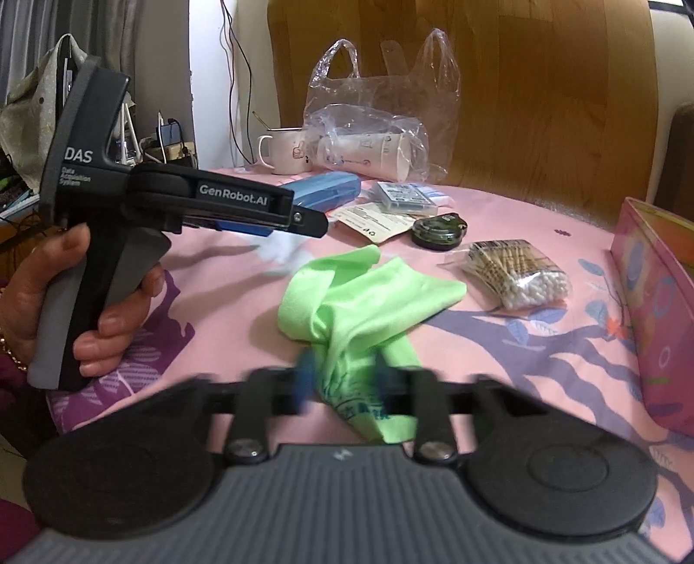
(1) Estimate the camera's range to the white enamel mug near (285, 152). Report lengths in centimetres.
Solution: 53.8
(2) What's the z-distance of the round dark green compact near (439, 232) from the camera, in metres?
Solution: 0.288
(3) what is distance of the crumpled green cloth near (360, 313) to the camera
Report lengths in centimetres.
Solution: 16.5
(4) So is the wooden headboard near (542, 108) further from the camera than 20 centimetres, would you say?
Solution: yes
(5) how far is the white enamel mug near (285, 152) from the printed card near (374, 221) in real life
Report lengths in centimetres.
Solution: 32.2
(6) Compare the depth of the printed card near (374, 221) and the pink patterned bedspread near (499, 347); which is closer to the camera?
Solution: pink patterned bedspread
